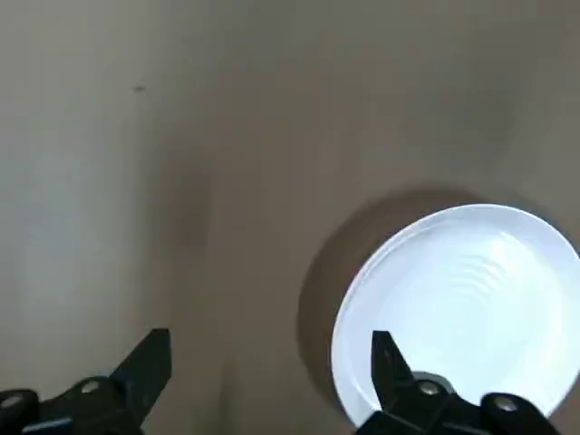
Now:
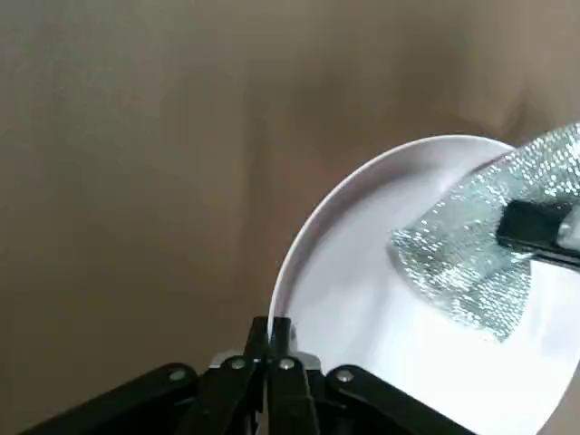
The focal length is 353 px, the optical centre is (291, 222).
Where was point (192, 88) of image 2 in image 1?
[339, 157]
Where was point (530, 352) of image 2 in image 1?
[543, 381]
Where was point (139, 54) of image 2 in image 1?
[311, 132]
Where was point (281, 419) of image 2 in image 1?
on the gripper
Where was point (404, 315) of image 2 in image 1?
[449, 333]
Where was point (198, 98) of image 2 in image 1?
[342, 163]
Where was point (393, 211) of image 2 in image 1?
[457, 258]
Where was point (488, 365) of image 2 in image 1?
[507, 384]
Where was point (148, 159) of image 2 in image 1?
[303, 198]
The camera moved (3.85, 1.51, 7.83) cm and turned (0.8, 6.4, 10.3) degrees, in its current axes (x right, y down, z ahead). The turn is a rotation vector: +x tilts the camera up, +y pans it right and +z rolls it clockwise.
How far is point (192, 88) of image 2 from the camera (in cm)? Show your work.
Same point in image 1: (339, 157)
Lens distortion: small
With the camera's turn undone = (339, 157) rotated by (-0.8, -6.4, -10.3) degrees = (288, 159)
Parallax in x = 288 − 192 = 96 px
Pixels from centre = 288 − 291 = -3 px
Depth = (focal length × move right − pixels from centre × move ahead) ÷ parallax = (353 × 3.85 − (-3) × 7.83) ÷ 96 = (1359.05 − (-23.49)) ÷ 96 = 1382.54 ÷ 96 = 14.4 cm
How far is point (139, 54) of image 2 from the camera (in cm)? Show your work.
Same point in image 1: (311, 132)
Lens distortion: small
With the camera's turn undone = (311, 132) rotated by (-0.8, -6.4, -10.3) degrees = (256, 138)
Parallax in x = 256 − 139 = 117 px
Pixels from centre = 256 − 291 = -35 px
Depth = (focal length × move right − pixels from centre × move ahead) ÷ parallax = (353 × 3.85 − (-35) × 7.83) ÷ 117 = (1359.05 − (-274.05)) ÷ 117 = 1633.1 ÷ 117 = 14.0 cm
